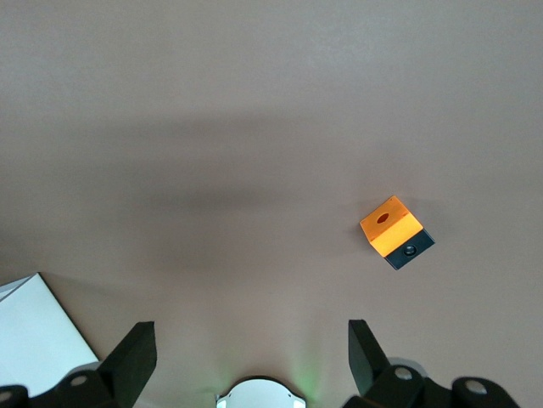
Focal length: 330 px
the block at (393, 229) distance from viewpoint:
46.3 cm.
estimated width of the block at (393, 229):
7.0 cm.
